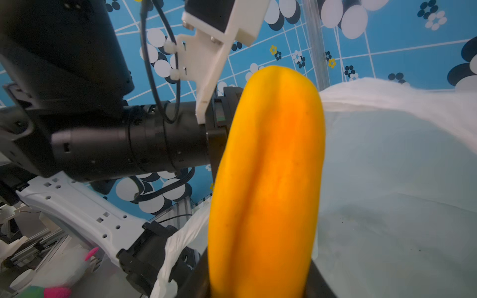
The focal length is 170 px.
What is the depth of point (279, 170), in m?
0.062
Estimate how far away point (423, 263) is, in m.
0.244
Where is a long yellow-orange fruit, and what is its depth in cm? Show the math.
Pixel: (264, 208)
Edge pixels: (216, 179), (319, 190)
Size in the image = √((319 - 216)² + (190 - 179)²) = 104 px
Physical size ≈ 4.0 cm
Depth = focal length · physical size / size in the image = 170 · 4.0 / 104 = 6.5 cm
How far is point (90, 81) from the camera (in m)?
0.104
